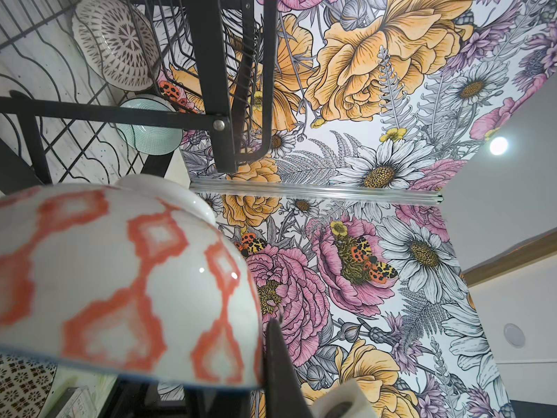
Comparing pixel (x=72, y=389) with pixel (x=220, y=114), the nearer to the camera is pixel (x=220, y=114).
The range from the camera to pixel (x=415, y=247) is 86 centimeters.
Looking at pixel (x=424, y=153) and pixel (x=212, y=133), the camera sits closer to pixel (x=212, y=133).
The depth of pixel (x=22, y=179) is 19 centimeters.
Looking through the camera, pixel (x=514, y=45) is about 54 centimeters away.
